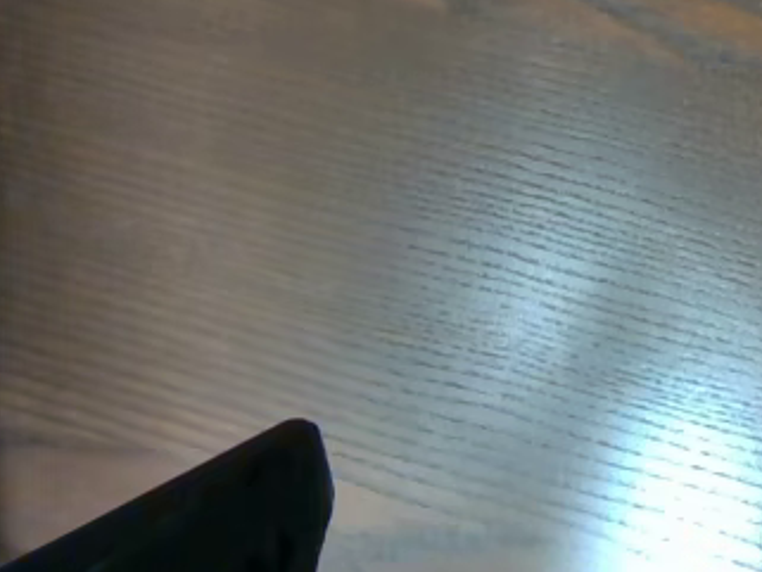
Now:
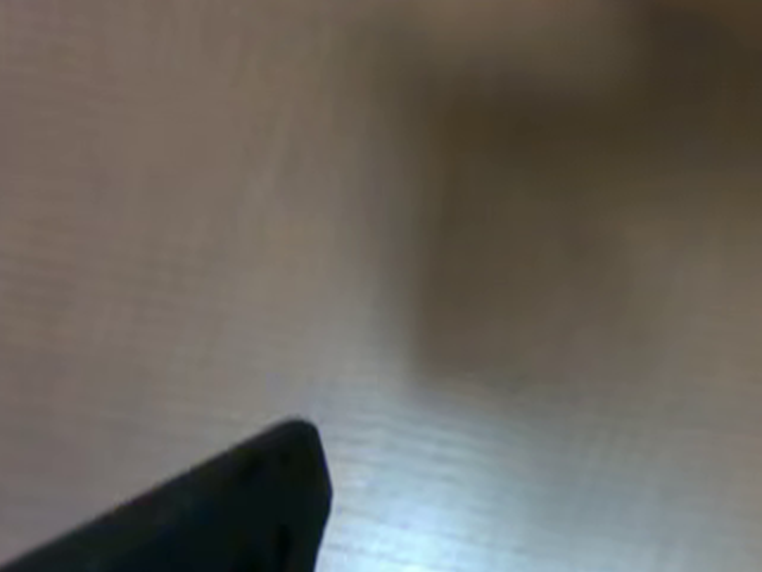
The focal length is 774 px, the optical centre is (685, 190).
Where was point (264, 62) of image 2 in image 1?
[409, 102]
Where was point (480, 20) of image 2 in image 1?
[570, 69]
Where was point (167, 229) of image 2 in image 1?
[358, 221]
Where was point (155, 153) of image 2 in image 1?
[343, 167]
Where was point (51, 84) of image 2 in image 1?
[269, 115]
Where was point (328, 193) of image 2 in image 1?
[462, 202]
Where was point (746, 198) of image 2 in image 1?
out of view
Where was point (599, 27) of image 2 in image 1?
[667, 76]
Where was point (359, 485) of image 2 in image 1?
[495, 392]
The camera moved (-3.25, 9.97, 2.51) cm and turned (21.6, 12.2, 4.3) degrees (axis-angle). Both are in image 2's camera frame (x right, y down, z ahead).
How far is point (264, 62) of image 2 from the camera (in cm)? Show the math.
In image 1: (409, 102)
Lens distortion: small
With the camera's turn undone = (409, 102) rotated by (-21.6, -12.2, -4.3) degrees = (193, 438)
Shift in y = 438 - 62 = 376 px
Pixels from centre = 438 - 190 = 248 px
Depth = (focal length * move down - pixels from centre * move ahead) / shift = (774 * 9.97 - 248 * 2.51) / 376 = (7716.78 - 622.48) / 376 = 7094.3 / 376 = 18.9 cm
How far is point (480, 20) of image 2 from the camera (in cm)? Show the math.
In image 1: (570, 69)
Lens distortion: small
With the camera's turn undone = (570, 69) rotated by (-21.6, -12.2, -4.3) degrees = (390, 384)
Shift in y = 384 - 20 = 364 px
Pixels from centre = 384 - 190 = 194 px
Depth = (focal length * move down - pixels from centre * move ahead) / shift = (774 * 9.97 - 194 * 2.51) / 364 = (7716.78 - 486.94) / 364 = 7229.84 / 364 = 19.9 cm
